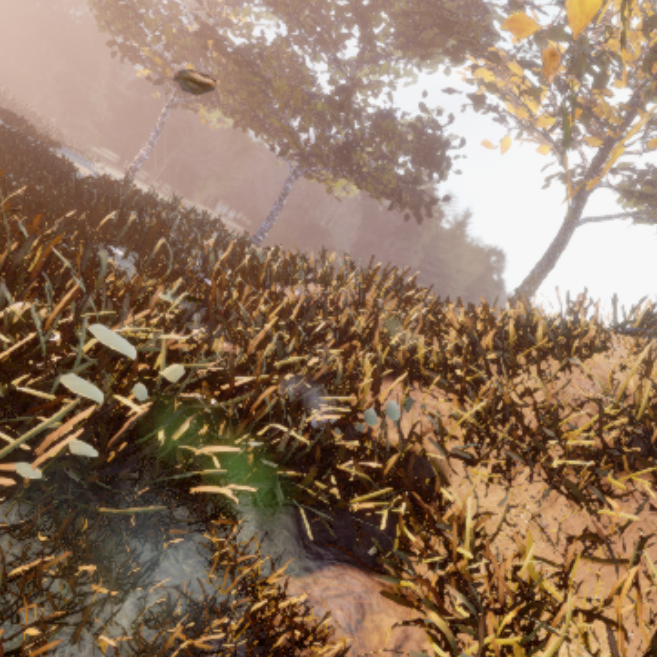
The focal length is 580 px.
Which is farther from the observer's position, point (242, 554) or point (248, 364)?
point (248, 364)

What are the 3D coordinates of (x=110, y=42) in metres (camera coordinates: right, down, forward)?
(-14.27, -18.69, 40.44)

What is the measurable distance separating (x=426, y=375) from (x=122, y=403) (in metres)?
5.29

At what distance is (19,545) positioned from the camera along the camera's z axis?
485 centimetres

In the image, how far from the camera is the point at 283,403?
7.87 meters

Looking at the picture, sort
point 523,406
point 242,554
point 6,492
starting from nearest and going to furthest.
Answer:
point 6,492, point 242,554, point 523,406

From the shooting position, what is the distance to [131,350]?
15.7 ft

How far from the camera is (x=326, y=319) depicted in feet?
38.1

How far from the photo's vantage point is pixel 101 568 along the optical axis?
4723mm

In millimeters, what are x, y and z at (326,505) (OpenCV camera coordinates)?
(-7, 2453, 7907)

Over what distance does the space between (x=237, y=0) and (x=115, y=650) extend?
42.7 metres

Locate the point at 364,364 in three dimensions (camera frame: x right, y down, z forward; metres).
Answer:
(0.68, 0.68, 10.36)

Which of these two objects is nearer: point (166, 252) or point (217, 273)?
point (217, 273)

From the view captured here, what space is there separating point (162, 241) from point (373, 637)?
884 centimetres

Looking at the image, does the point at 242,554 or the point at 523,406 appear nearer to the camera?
the point at 242,554

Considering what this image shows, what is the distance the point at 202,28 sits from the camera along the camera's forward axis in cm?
3398

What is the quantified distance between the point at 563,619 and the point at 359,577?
7.85ft

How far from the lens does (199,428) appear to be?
6968 mm

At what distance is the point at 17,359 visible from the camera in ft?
20.1

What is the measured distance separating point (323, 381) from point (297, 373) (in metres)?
0.45

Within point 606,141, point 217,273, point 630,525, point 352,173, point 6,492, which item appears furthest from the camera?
point 352,173

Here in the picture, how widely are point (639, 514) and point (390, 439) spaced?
11.2 feet

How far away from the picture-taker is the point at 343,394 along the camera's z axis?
914 centimetres
